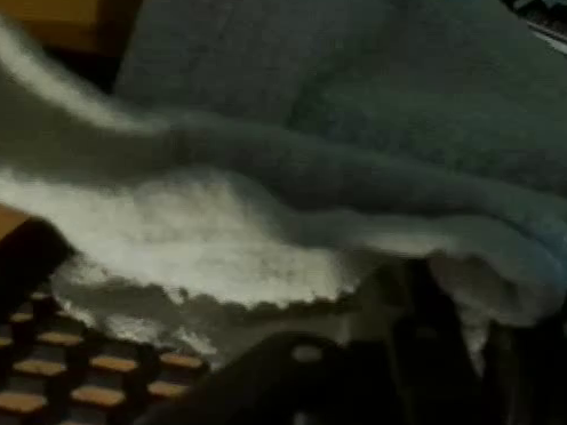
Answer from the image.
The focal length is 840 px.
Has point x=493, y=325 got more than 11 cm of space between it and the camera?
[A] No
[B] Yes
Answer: B
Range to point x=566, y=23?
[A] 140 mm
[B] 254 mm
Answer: B
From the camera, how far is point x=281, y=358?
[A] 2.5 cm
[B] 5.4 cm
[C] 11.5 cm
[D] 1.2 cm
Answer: C
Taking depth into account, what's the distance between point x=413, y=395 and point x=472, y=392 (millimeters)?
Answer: 7 mm.
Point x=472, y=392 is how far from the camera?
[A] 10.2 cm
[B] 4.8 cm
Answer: A
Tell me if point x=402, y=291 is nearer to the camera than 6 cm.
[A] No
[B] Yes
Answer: A
